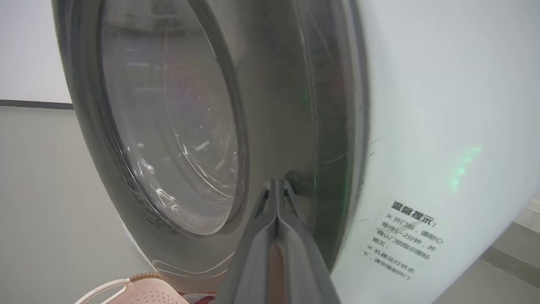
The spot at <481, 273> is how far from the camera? approximately 67.6 cm
